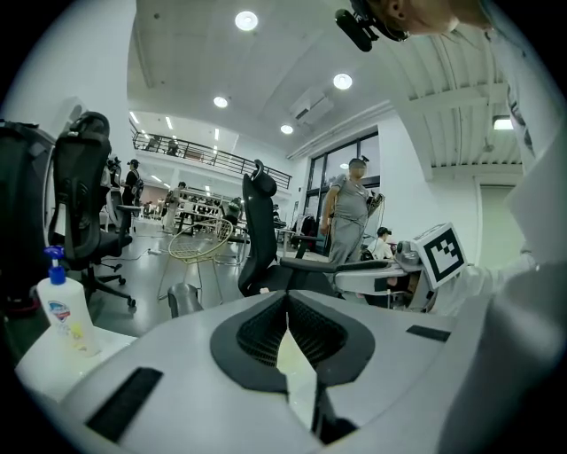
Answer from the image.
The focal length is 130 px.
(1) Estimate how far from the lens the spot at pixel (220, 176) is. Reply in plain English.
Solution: The camera is 4.87 m from the spot at pixel (220, 176).
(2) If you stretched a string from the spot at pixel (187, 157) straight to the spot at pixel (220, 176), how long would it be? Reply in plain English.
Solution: Best guess: 1.64 m.
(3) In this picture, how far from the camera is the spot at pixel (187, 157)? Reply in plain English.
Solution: Its depth is about 4.36 m.
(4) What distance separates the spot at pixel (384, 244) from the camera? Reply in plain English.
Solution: The depth is 1.98 m.
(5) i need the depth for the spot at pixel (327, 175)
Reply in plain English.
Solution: I'd say 5.30 m.
